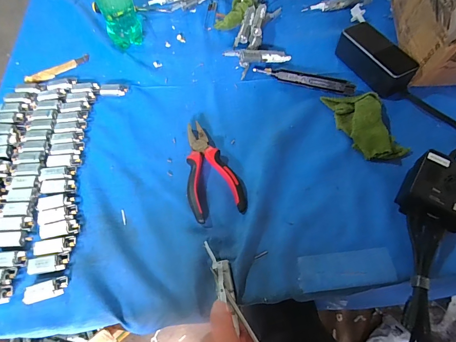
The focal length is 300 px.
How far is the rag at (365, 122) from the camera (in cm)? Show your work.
Edges: (320, 97), (410, 151)
Real size parallel to the image plane: about 15.8 cm
Apparent size = sqrt((410 - 320)^2 + (151 - 97)^2) = 105 px
Distance from the camera = focal length * real size / apparent size = 300 * 15.8 / 105 = 45.1 cm
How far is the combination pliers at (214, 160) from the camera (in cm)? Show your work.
Edges: (188, 124), (244, 212)
Real size parallel to the image plane: about 14.8 cm
Apparent size = sqrt((244 - 188)^2 + (212 - 124)^2) = 104 px
Distance from the camera = focal length * real size / apparent size = 300 * 14.8 / 104 = 42.7 cm
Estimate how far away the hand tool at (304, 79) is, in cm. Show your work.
Edges: (255, 67), (355, 90)
Real size parallel to the image plane: about 17.3 cm
Apparent size = sqrt((355 - 255)^2 + (90 - 67)^2) = 103 px
Distance from the camera = focal length * real size / apparent size = 300 * 17.3 / 103 = 50.4 cm
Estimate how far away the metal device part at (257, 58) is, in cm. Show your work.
Edges: (240, 78), (291, 58)
Real size parallel to the image plane: about 9.5 cm
Apparent size = sqrt((291 - 240)^2 + (78 - 58)^2) = 55 px
Distance from the camera = focal length * real size / apparent size = 300 * 9.5 / 55 = 51.8 cm
